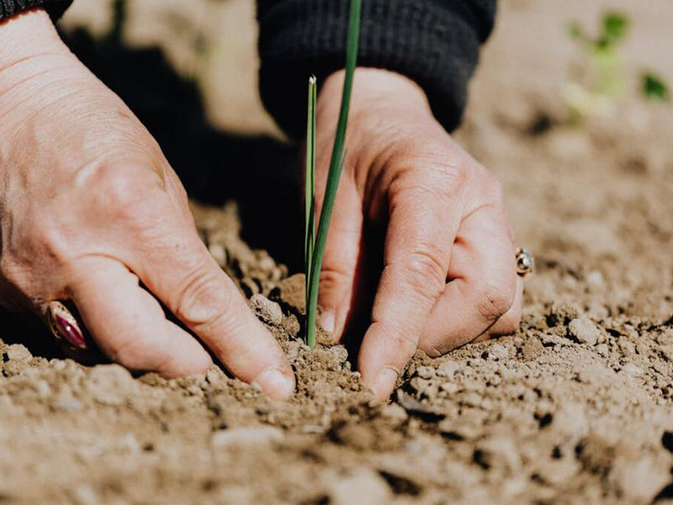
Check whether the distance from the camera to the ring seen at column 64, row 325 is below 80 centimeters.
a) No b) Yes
b
